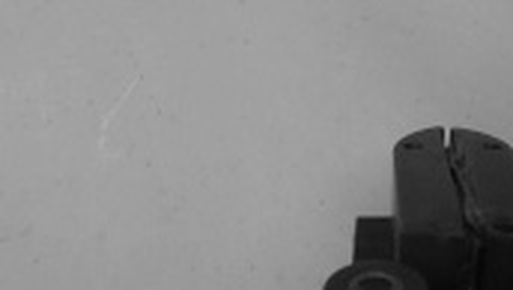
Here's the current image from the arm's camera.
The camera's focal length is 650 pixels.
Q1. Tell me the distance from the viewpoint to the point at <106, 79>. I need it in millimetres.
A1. 152 millimeters

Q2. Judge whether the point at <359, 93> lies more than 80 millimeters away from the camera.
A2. yes

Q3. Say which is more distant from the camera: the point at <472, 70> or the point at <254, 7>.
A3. the point at <254, 7>

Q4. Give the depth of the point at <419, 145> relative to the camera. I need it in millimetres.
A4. 93 millimeters

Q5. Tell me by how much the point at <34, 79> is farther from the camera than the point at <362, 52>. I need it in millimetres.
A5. 31 millimeters

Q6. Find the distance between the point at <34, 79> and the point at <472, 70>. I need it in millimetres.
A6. 99 millimeters

